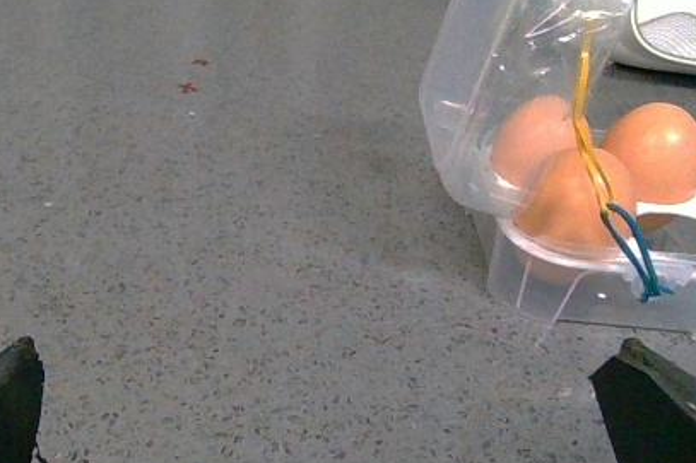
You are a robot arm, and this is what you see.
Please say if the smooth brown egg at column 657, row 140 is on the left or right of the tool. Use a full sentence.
From the hand's current position, the smooth brown egg at column 657, row 140 is to the right.
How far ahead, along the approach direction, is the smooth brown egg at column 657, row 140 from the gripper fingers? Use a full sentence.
To be level with the smooth brown egg at column 657, row 140, the gripper must still advance 17.6 cm.
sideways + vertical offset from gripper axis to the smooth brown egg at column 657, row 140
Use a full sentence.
Aligning the claw with the smooth brown egg at column 657, row 140 in the gripper's frame takes 15.3 cm right and 4.0 cm down.
